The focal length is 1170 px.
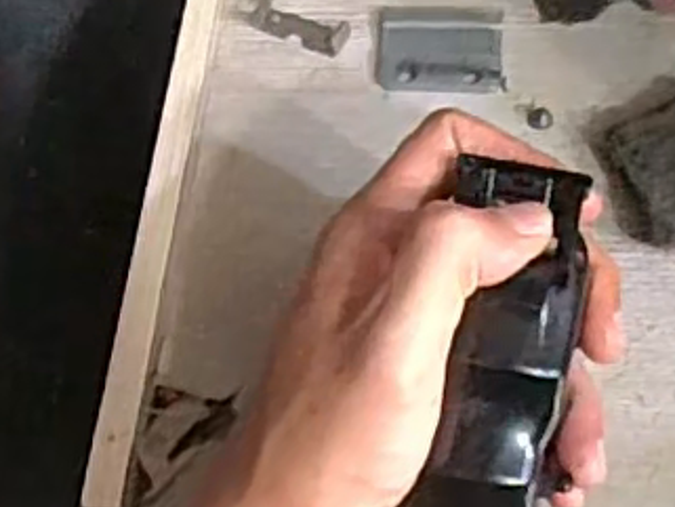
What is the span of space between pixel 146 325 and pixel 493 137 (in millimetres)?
129

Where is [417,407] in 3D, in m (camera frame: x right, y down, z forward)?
(0.020, 0.038, 0.293)

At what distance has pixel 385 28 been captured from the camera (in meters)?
0.448

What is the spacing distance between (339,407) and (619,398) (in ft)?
0.388

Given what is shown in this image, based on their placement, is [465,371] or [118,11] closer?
[465,371]

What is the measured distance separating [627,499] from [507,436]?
0.058m

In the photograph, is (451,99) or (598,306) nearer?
(598,306)

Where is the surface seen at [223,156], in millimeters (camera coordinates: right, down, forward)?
(-42, -36, 429)

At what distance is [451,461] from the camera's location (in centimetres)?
32.4

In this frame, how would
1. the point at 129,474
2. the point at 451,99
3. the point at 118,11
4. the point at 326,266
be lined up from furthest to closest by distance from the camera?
1. the point at 118,11
2. the point at 451,99
3. the point at 129,474
4. the point at 326,266

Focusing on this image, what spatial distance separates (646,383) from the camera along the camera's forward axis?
37.2 cm

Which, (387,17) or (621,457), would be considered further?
(387,17)

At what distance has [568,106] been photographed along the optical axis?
0.428 m

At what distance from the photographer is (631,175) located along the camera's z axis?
39.4 centimetres

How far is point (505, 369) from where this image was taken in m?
0.322

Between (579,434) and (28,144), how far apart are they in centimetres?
40.3

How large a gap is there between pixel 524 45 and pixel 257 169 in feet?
0.369

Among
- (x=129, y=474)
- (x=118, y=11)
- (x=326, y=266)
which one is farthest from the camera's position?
(x=118, y=11)

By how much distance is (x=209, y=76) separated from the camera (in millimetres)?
443

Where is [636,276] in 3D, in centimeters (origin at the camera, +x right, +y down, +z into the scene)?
(9.9, 0.8, 38.9)

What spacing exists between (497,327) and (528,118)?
0.417 feet

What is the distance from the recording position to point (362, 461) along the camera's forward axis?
29.3cm

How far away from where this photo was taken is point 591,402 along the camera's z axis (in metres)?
0.334
